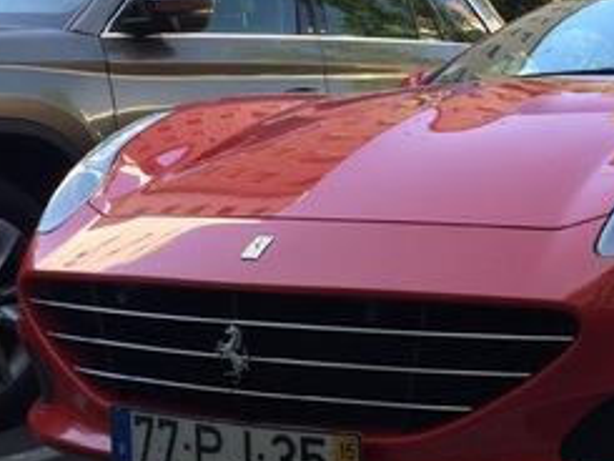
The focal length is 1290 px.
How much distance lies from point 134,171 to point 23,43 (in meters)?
1.17

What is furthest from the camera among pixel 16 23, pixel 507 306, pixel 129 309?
pixel 16 23

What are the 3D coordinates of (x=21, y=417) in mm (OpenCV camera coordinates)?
(-817, 534, 3960)

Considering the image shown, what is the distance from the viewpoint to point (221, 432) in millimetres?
2370

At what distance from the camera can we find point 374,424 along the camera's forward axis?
7.62 feet

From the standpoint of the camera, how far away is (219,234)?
8.25 ft

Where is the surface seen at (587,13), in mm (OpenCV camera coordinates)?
(871, -673, 3934)

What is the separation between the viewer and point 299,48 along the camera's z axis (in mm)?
5046

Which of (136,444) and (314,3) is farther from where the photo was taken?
(314,3)

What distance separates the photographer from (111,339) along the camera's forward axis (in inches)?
102

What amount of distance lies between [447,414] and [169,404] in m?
0.57

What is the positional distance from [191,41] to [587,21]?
1.43 m

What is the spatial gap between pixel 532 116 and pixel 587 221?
61cm

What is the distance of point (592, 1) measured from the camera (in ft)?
13.4

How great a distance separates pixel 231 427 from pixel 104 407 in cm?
36

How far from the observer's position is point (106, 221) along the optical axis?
2.76 metres

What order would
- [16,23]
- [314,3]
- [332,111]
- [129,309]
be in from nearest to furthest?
[129,309] < [332,111] < [16,23] < [314,3]

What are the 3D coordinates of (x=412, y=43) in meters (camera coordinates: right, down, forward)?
(0.46, -0.82, 5.65)

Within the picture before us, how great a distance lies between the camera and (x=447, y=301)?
219 centimetres

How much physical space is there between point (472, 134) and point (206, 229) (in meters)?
0.61

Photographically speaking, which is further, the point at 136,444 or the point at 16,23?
the point at 16,23

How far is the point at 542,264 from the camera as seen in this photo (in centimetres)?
220

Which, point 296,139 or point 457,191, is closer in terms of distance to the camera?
point 457,191
